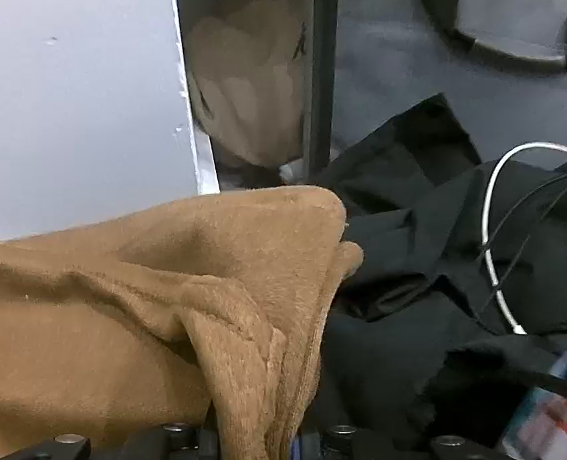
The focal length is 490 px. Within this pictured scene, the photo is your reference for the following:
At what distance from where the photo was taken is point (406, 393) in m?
0.252

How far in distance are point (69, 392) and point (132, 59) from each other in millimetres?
185

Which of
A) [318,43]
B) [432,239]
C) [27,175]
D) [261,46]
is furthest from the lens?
[261,46]

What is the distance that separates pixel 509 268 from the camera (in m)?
0.310

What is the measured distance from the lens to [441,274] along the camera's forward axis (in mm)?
318

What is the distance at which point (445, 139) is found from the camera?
1.398ft

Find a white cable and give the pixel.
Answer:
(485, 216)

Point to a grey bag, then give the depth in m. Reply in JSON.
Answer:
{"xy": [501, 55], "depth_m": 0.394}

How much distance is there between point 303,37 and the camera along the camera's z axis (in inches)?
18.37

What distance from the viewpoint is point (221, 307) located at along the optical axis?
113 millimetres

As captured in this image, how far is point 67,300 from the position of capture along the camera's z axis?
13.8 cm

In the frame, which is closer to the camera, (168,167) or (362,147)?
(168,167)

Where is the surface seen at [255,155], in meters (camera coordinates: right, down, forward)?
(-0.030, -0.082, 0.541)

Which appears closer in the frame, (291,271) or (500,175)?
(291,271)

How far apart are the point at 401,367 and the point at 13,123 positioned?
0.869ft

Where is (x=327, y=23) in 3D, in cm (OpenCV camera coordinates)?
(3.7, -17.3, 38.7)

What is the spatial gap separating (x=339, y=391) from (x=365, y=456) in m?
0.185

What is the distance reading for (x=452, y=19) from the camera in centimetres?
39.2

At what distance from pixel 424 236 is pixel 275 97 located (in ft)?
0.821
